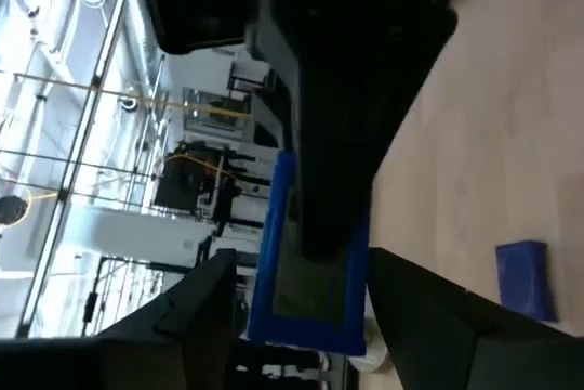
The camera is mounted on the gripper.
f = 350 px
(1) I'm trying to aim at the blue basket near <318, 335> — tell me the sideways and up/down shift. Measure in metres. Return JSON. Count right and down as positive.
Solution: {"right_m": 0.005, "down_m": 0.016}
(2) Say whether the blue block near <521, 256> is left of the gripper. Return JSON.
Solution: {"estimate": false}
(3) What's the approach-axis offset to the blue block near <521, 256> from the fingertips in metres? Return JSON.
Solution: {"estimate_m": 0.147}
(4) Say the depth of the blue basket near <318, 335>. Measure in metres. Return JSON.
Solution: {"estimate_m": 0.101}
